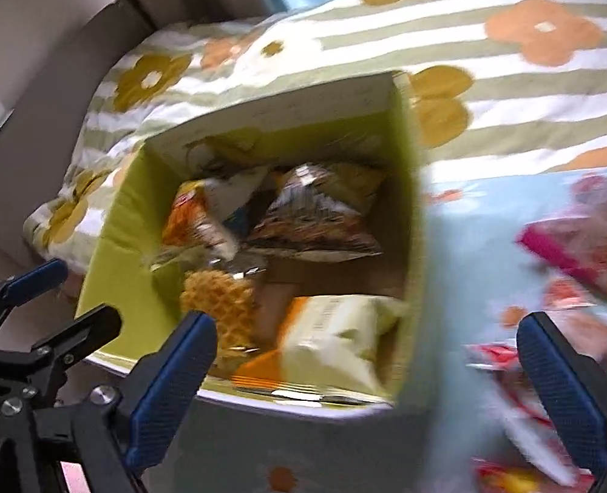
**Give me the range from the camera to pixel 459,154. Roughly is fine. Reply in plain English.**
From the lens, pixel 459,154 is about 58 cm away.

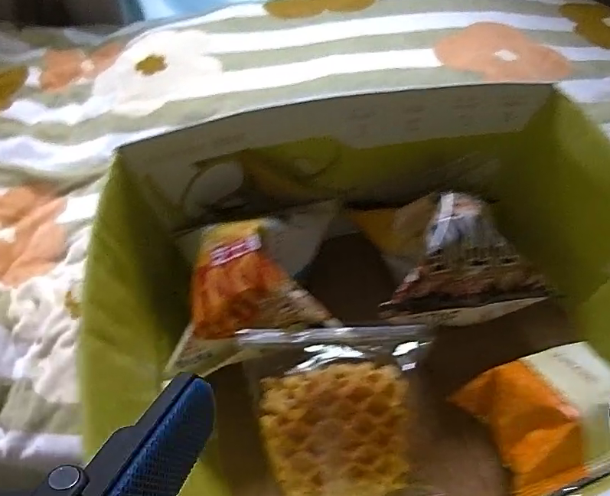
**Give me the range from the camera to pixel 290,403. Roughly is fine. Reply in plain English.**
From the lens, pixel 290,403 is about 24 cm away.

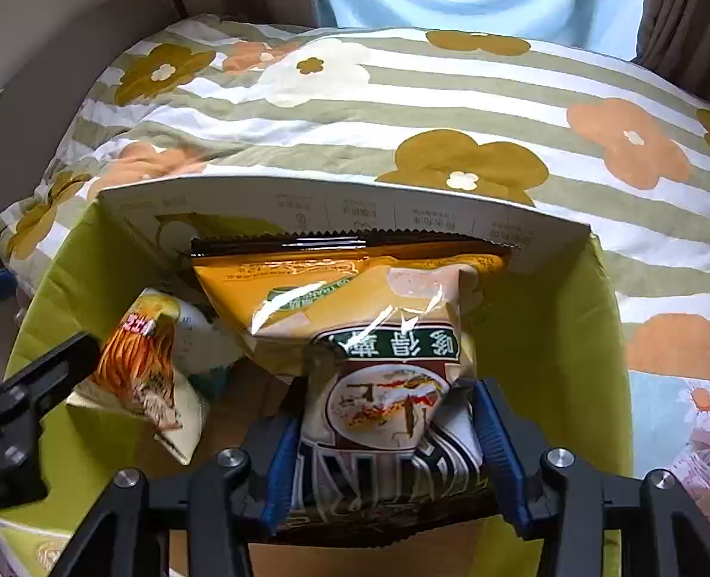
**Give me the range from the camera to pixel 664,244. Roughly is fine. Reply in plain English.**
From the lens, pixel 664,244 is about 44 cm away.

